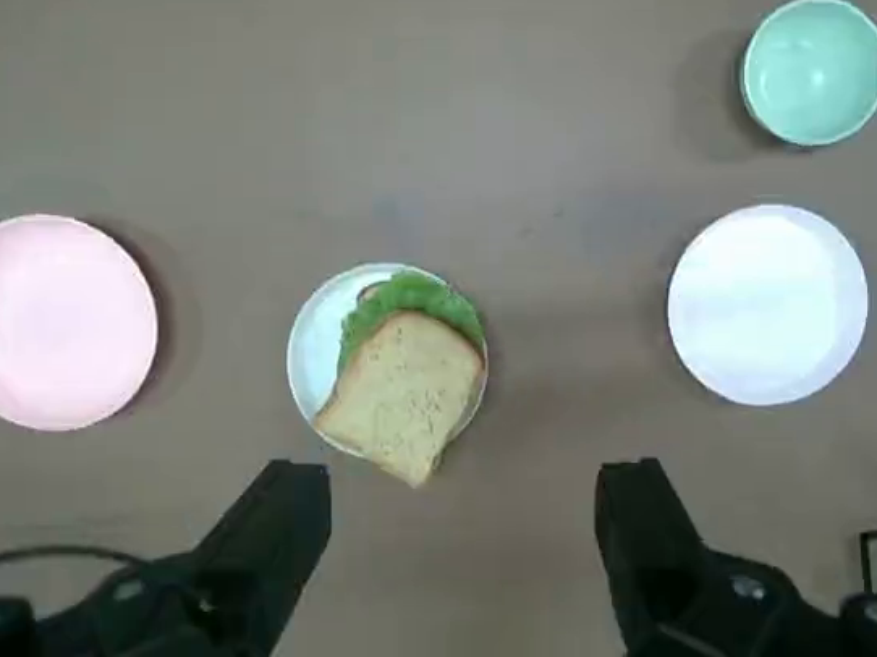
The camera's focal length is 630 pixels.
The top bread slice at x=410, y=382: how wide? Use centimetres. About 10.8 centimetres.
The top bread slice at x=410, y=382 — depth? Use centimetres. That's 53.0 centimetres.
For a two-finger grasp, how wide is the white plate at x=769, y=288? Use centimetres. That'd be about 18.5 centimetres.
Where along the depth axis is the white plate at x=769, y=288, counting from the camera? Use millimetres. The camera is 584 millimetres from the white plate at x=769, y=288.
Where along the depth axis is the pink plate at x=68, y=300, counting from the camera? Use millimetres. 588 millimetres from the camera.
